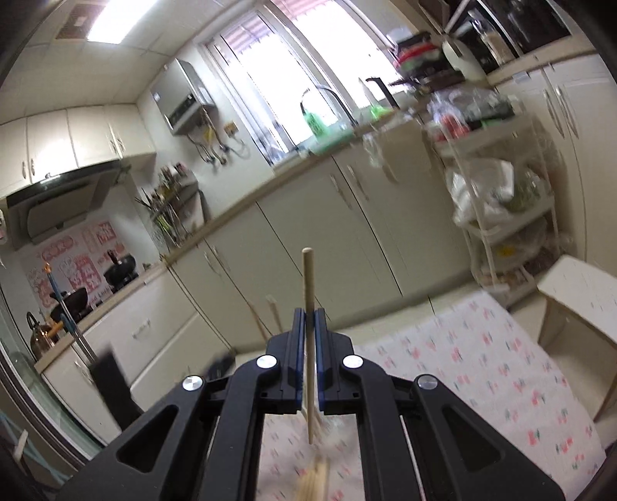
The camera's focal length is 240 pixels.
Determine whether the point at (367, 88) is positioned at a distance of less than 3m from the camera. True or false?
true
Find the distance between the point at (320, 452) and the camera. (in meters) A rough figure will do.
0.22m
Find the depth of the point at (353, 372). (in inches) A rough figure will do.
3in
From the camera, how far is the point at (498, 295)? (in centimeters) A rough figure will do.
31cm
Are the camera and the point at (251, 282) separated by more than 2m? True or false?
false
